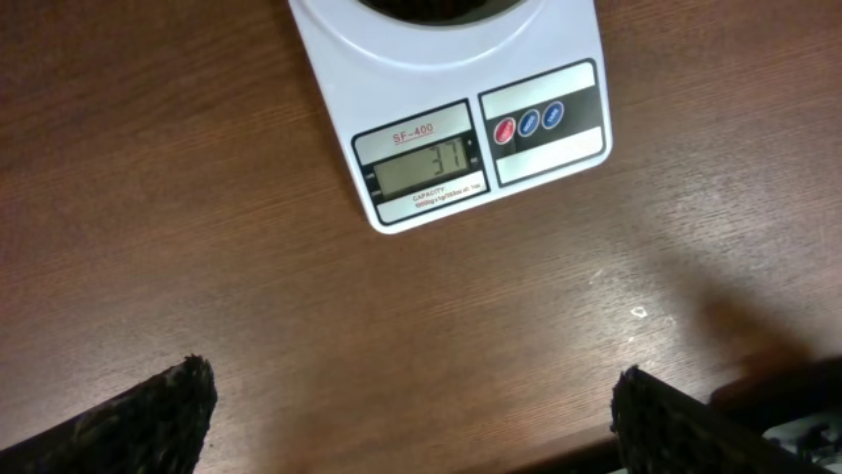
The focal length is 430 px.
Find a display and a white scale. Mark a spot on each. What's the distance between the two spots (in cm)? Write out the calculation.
Display: pixel (434, 162), depth ≈ 24.4 cm
White scale: pixel (469, 103), depth ≈ 23.4 cm
Gap in the image plane ≈ 3.6 cm
Depth gap = 24.4 − 23.4 = 1.0 cm
Straight-line distance = √(gap in the image plane² + depth gap²) = √(3.6² + 1.0²) = 3.7 cm
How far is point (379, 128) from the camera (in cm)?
23.3
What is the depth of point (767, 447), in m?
0.063
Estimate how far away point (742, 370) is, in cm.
32.5
